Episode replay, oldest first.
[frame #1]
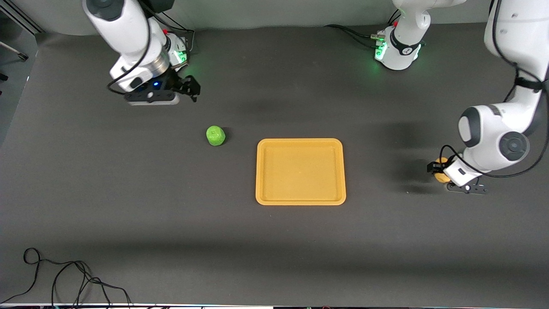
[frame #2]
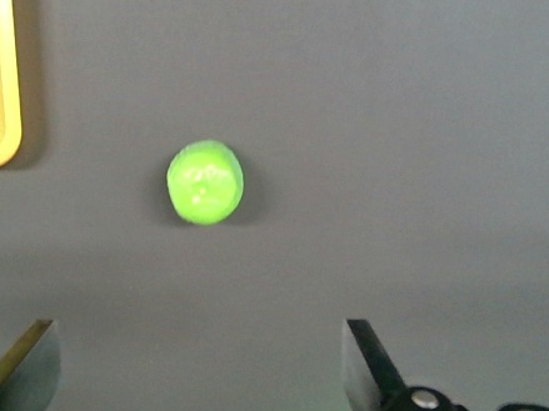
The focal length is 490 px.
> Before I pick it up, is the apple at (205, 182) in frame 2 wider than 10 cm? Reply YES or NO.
NO
